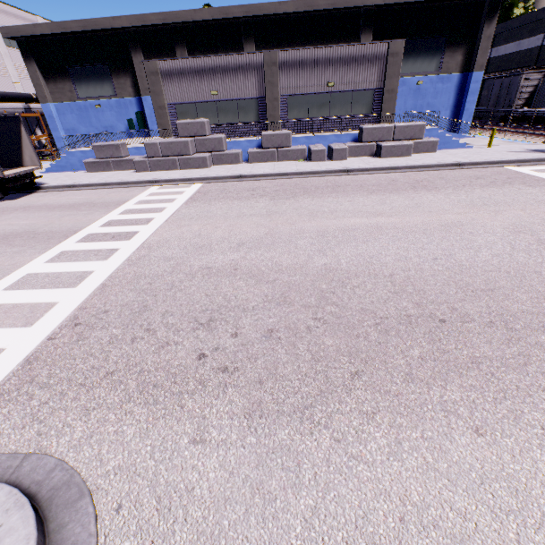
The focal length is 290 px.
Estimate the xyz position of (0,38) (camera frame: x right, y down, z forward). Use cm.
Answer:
(-2898, -2498, 2986)

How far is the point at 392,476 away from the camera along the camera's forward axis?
120 inches

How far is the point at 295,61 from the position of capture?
61.6 ft

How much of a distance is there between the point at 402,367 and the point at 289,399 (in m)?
1.75

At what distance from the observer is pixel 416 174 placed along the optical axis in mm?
14843

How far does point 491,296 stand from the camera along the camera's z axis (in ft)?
18.4

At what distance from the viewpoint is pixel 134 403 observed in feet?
13.0

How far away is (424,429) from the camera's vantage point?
3.45 metres

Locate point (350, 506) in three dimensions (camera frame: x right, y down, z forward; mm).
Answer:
(759, 2281, 2835)

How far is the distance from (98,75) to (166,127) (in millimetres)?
12885

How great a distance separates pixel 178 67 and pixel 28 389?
21660 mm

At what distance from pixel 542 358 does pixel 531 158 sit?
655 inches

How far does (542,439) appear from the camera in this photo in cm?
328

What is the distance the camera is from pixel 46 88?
26.8 m

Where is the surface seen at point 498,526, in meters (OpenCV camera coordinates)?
(2.05, 2.31, 2.65)

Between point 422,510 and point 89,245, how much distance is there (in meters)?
10.0

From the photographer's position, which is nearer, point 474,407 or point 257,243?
point 474,407

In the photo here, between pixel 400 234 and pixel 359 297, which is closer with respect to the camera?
pixel 359 297

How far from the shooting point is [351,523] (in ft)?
8.93

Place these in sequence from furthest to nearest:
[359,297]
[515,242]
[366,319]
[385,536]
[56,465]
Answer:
1. [515,242]
2. [359,297]
3. [366,319]
4. [56,465]
5. [385,536]

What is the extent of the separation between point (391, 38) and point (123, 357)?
3193 cm

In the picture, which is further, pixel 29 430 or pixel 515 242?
pixel 515 242

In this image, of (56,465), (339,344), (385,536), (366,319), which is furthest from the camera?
(366,319)
